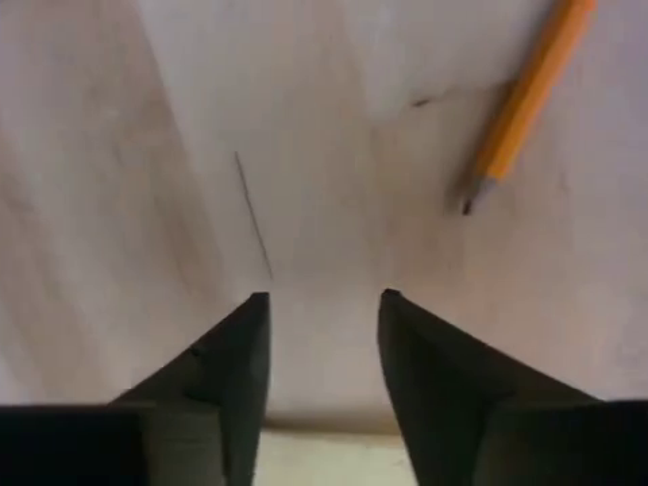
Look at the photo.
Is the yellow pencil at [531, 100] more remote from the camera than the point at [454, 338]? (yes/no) yes
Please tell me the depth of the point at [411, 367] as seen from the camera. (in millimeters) The camera is 85 millimeters from the point at [411, 367].
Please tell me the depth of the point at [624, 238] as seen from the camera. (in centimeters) About 11.8 centimeters from the camera.
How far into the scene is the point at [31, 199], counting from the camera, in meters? 0.111 meters from the camera.
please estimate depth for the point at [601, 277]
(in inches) It's about 4.7 inches away.
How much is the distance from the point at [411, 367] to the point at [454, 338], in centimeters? The distance is about 1.0 centimeters.
